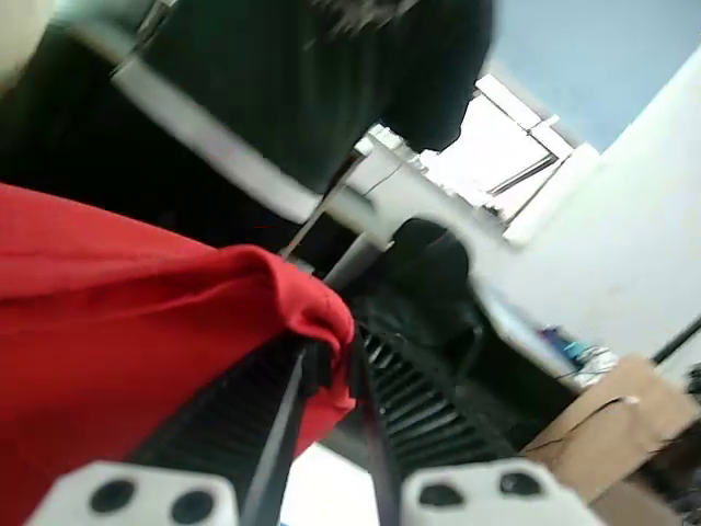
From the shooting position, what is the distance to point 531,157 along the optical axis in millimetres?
1997

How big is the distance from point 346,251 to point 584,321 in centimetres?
115.1

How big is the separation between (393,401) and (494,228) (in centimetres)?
201.9

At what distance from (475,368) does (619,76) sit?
1246 mm

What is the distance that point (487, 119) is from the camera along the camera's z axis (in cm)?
195.8

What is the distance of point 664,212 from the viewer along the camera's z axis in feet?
6.649

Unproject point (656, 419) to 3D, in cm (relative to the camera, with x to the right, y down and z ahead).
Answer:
(86.6, 45.8, 145.6)

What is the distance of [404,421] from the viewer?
0.311 ft

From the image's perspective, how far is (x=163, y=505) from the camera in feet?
0.225

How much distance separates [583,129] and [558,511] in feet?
7.036

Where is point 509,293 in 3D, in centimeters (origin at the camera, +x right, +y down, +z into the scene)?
(63.3, 12.7, 211.5)

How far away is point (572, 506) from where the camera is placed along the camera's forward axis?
0.070 metres

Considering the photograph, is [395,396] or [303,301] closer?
[395,396]

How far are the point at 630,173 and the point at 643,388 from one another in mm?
900

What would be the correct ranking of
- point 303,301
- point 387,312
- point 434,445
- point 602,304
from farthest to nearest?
point 602,304 → point 387,312 → point 303,301 → point 434,445

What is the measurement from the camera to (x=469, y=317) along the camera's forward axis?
1.803m

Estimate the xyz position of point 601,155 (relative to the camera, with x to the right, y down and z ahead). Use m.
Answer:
(0.954, -0.431, 1.971)

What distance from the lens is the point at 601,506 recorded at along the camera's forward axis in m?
1.599

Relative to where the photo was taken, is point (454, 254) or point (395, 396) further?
point (454, 254)

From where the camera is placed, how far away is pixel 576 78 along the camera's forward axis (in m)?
1.901

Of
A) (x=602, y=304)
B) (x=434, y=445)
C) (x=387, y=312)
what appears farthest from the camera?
(x=602, y=304)

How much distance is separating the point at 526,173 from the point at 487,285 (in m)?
0.486

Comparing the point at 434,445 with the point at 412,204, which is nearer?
the point at 434,445
